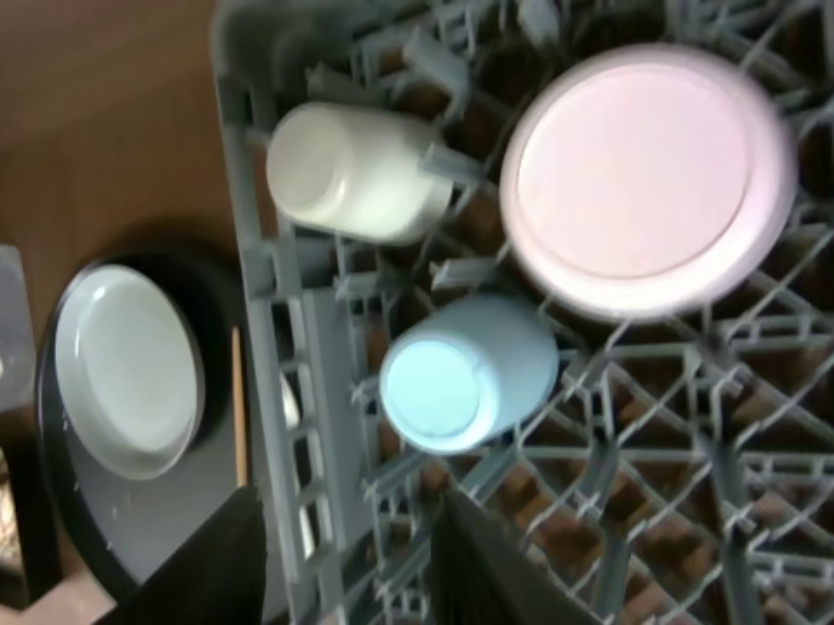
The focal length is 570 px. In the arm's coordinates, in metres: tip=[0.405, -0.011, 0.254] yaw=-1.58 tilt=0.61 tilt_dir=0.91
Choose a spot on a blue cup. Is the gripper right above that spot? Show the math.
Blue cup: at (469, 365)
Spot straight below the gripper: (570, 347)
Error right in the picture ~ -0.026 m
Error up in the picture ~ 0.002 m
Picture right, in the arm's axes = (cos(yaw), sin(yaw)) = (cos(-1.58), sin(-1.58)) = (-0.009, -1.000)
Picture up, in the arm's axes = (-sin(yaw), cos(yaw)) = (1.000, -0.009)
Move = error right * picture right + error up * picture up = -0.026 * (-0.009, -1.000) + 0.002 * (1.000, -0.009) = (0.002, 0.026) m
Target = tip + move = (0.405, -0.011) + (0.002, 0.026) = (0.407, 0.015) m
Distance to move = sqrt(0.002**2 + 0.026**2) = 0.026 m
Lined up (within 0.02 m)? 0.026 >= 0.02, so no
